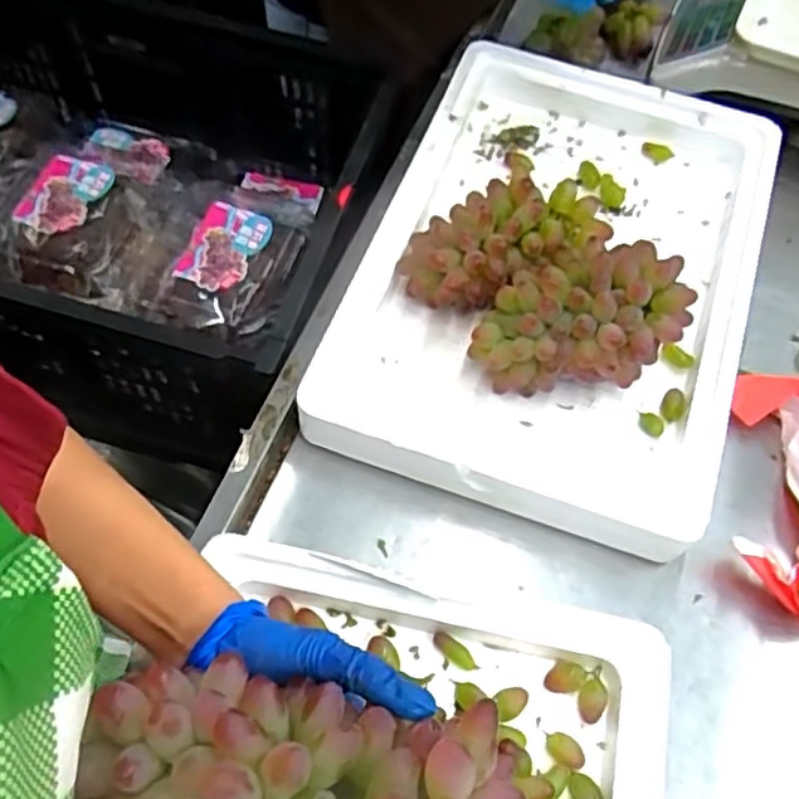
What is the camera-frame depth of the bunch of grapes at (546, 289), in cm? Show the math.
Opposite edges: (466, 196), (635, 382)
Actual size across the view ~ 18.5 cm
Apparent size = sqrt((635 - 466)**2 + (382 - 196)**2) = 251 px
Focal length ~ 730 px
Distance = focal length * actual size / apparent size = 730 * 18.5 / 251 = 53.8 cm
